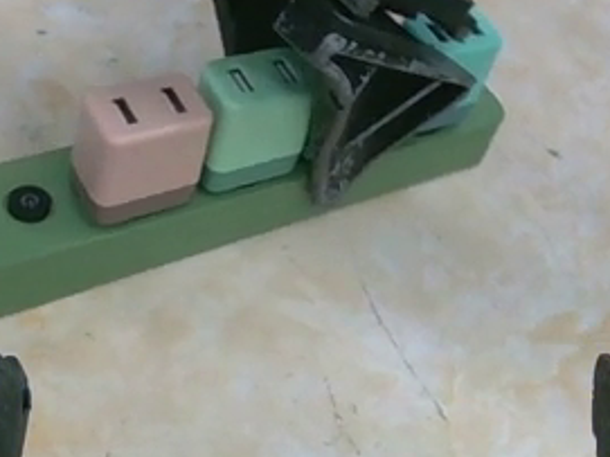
### Point <334, 127> or point <579, 82>, farther from camera?
point <579, 82>

### What's the straight distance from point <336, 368> over to point <259, 102>?
approximately 105mm

### How far from the camera would you say point <124, 233> is?
approximately 352mm

### For this image, determine the depth of point <336, 368>.
approximately 370mm

### Could you estimate how far point <97, 377> is from the camera?
approximately 343mm

### Depth to point <212, 361>, please.
approximately 358mm

### Calculate the distance from point <334, 127> to point <97, 377>.
approximately 122mm

